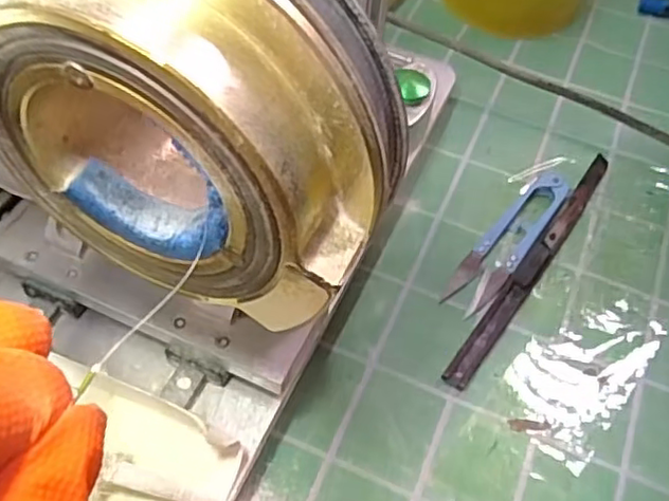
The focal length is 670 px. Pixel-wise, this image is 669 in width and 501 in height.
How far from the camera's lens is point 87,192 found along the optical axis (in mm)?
188

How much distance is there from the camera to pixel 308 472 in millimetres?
276

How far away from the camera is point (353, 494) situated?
272 millimetres

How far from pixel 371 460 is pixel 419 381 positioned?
1.73 inches

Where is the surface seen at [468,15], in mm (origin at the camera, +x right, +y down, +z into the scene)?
(97, -171, 484)

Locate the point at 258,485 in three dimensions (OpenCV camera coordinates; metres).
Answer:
(-0.031, 0.096, 0.272)

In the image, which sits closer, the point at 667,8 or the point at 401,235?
the point at 401,235

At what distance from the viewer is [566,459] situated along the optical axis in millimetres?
285

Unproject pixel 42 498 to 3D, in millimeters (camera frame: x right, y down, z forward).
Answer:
(-47, 40, 107)

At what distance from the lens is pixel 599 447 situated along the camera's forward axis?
0.289 meters

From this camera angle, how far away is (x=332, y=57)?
0.142 meters

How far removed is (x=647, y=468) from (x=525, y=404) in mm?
55

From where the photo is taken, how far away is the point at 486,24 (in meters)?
0.478

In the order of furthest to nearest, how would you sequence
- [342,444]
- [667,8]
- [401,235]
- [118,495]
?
[667,8] > [401,235] > [342,444] > [118,495]

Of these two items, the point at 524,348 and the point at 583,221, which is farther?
the point at 583,221

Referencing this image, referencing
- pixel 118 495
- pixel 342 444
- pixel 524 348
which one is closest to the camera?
pixel 118 495

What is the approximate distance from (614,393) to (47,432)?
26.5cm

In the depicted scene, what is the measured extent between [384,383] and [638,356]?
123 millimetres

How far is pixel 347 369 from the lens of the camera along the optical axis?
0.306 metres

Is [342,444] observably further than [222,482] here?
Yes

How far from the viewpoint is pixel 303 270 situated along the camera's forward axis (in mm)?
166

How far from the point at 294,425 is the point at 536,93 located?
25.1 centimetres

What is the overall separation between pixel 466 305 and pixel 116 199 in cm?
19.0
